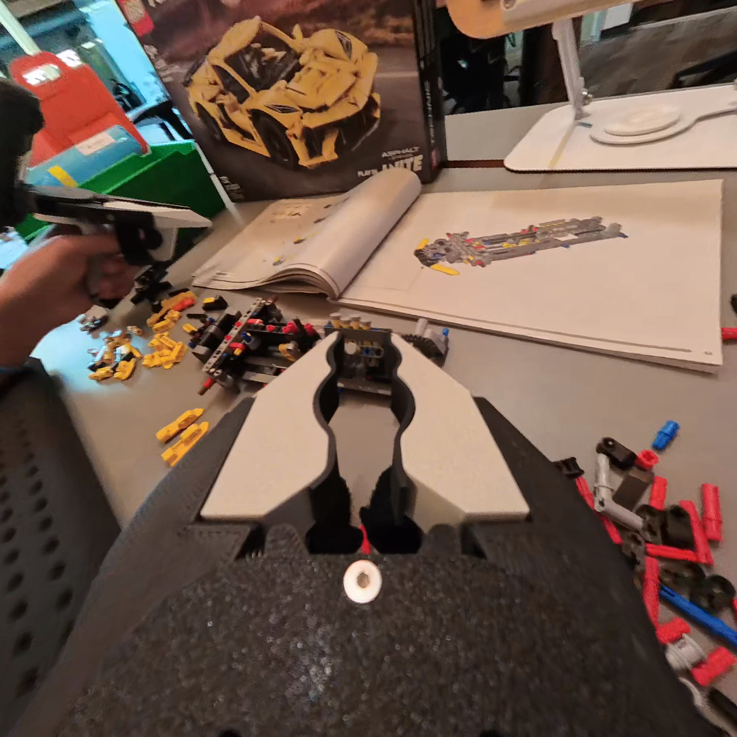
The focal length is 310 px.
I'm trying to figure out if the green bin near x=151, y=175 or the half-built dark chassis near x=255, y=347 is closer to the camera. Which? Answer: half-built dark chassis
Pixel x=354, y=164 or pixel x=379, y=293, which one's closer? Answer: pixel x=379, y=293
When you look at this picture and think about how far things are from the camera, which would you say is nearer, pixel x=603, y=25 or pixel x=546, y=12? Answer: pixel x=546, y=12
